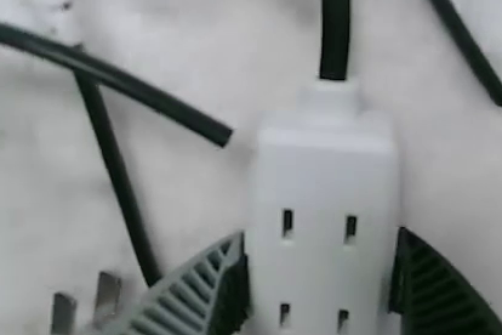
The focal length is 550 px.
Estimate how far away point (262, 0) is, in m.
0.10
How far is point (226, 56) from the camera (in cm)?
9.9
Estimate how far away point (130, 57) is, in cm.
9.9
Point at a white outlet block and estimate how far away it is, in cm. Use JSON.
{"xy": [326, 174], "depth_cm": 10.2}
